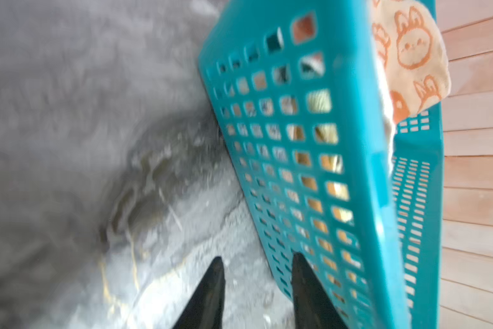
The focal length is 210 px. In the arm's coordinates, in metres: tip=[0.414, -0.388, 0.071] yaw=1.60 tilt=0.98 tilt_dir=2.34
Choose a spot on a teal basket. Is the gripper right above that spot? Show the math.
Teal basket: pixel (339, 213)
Where the gripper would land: (190, 242)
Error right in the image ≈ 0.017 m
Error up in the image ≈ 0.023 m
Image right, in the arm's axes = (cos(yaw), sin(yaw)) = (cos(1.60), sin(1.60)) = (-0.029, 1.000)
Image up, in the arm's axes = (-sin(yaw), cos(yaw)) = (-1.000, -0.029)
Move = error right × image right + error up × image up = 0.017 × (-0.029, 1.000) + 0.023 × (-1.000, -0.029) = (-0.023, 0.016) m
Goal = tip + move = (0.414, -0.388) + (-0.023, 0.016) = (0.391, -0.372) m
Distance to move = √((-0.023)² + 0.016²) = 0.028 m
Lined up (within 0.02 m)? 0.028 ≥ 0.02, so no
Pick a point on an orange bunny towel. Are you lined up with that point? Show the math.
Orange bunny towel: pixel (409, 46)
Where the gripper would land: (190, 242)
Error right in the image ≈ 0.218 m
Error up in the image ≈ 0.174 m
Image right, in the arm's axes = (cos(yaw), sin(yaw)) = (cos(1.60), sin(1.60)) = (-0.029, 1.000)
Image up, in the arm's axes = (-sin(yaw), cos(yaw)) = (-1.000, -0.029)
Move = error right × image right + error up × image up = 0.218 × (-0.029, 1.000) + 0.174 × (-1.000, -0.029) = (-0.180, 0.213) m
Goal = tip + move = (0.414, -0.388) + (-0.180, 0.213) = (0.234, -0.175) m
Distance to move = √((-0.180)² + 0.213²) = 0.279 m
Lined up (within 0.02 m)? 0.279 ≥ 0.02, so no
